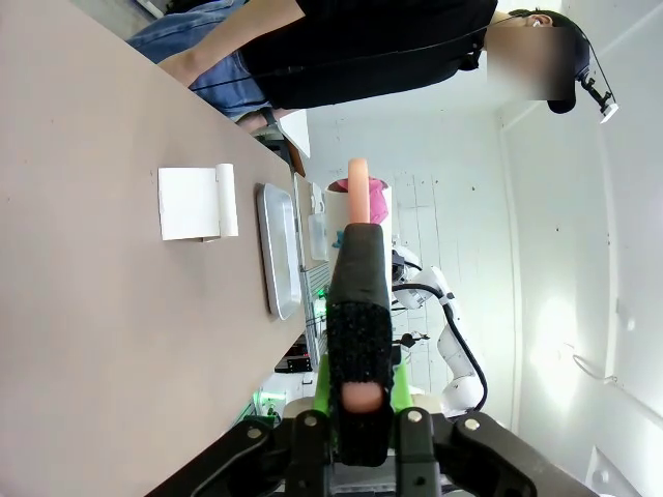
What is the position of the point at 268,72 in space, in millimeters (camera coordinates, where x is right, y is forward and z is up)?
(-141, 775, 409)

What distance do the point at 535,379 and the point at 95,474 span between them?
11.861 feet

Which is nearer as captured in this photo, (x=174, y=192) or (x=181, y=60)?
(x=174, y=192)

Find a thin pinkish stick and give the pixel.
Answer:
(357, 191)

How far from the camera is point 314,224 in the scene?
2.463 metres

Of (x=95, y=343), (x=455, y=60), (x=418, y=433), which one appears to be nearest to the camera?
(x=418, y=433)

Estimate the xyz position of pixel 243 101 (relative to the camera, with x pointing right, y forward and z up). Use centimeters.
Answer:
(-20.8, 83.4, 36.4)

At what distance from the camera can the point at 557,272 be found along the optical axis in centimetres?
261.4

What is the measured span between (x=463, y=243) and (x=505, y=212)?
1.781ft

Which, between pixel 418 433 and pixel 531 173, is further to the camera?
pixel 531 173

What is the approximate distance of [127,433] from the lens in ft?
1.145

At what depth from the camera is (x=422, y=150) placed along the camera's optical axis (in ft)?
12.042

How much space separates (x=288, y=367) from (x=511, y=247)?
2.528 m

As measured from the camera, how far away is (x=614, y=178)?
1.753 meters

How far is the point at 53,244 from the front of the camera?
28.4cm

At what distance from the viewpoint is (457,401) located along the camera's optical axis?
1.050 m

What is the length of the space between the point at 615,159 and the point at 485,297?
2.111 metres

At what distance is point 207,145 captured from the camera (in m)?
0.651
